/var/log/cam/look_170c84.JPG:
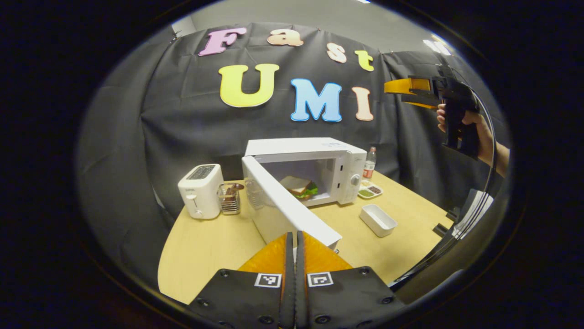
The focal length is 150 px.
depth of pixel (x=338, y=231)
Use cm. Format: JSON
{"estimate_cm": 46.0}
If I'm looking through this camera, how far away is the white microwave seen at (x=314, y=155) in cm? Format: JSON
{"estimate_cm": 49.4}
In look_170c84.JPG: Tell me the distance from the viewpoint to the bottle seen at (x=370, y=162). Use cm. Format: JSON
{"estimate_cm": 78.0}
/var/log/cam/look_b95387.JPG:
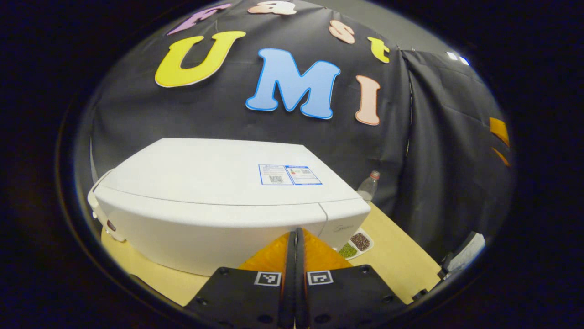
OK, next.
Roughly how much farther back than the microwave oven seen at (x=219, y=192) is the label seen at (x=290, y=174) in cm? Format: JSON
{"estimate_cm": 7.4}
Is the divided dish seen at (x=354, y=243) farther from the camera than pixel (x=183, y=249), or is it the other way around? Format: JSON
{"estimate": "divided dish seen at (x=354, y=243)"}
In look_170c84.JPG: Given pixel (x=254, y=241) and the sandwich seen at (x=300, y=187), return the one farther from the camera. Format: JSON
{"estimate": "sandwich seen at (x=300, y=187)"}
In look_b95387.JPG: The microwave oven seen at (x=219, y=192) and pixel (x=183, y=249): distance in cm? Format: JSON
{"estimate_cm": 11.2}
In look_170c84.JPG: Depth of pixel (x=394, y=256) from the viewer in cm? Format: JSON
{"estimate_cm": 29.8}
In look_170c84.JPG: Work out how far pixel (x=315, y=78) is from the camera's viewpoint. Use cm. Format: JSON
{"estimate_cm": 79.8}
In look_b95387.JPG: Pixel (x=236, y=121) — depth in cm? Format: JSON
{"estimate_cm": 47.2}
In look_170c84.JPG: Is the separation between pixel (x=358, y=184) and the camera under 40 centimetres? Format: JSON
{"estimate": false}
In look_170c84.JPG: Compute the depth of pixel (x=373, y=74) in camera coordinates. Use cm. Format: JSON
{"estimate_cm": 88.4}
